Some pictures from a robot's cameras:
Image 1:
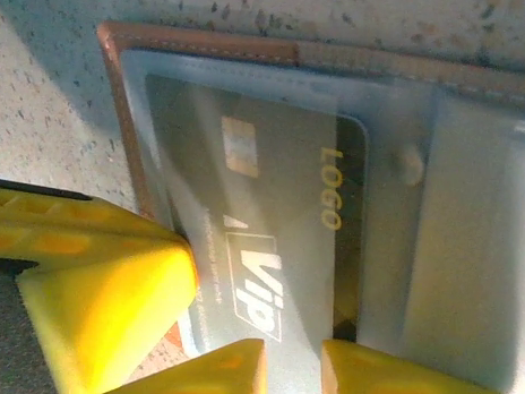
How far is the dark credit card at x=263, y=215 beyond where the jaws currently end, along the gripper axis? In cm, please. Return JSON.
{"value_cm": 1.0}

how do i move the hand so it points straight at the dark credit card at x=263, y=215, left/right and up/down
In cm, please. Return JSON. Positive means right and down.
{"right_cm": -0.6, "down_cm": -2.9}

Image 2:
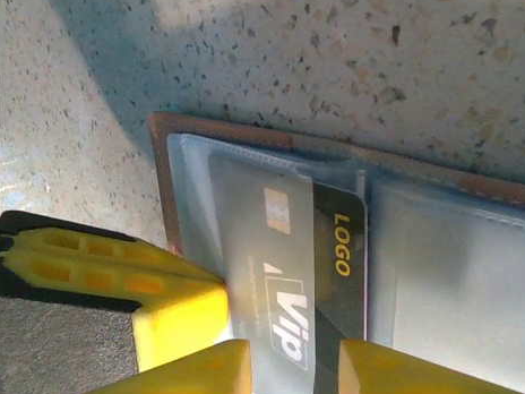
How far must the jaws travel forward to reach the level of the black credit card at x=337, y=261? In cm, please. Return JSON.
{"value_cm": 2.1}

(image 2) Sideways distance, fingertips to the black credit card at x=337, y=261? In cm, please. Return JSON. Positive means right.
{"right_cm": 1.0}

